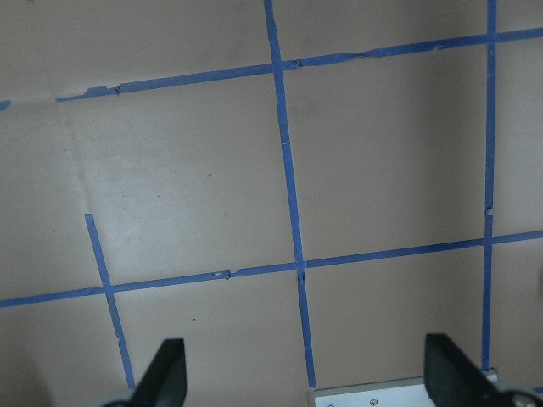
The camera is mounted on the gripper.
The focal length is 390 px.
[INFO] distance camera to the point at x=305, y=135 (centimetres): 46
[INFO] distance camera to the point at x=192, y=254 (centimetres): 49
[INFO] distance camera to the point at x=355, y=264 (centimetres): 50
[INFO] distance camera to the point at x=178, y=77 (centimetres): 44
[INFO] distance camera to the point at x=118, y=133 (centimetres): 45
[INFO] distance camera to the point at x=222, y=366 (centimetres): 54
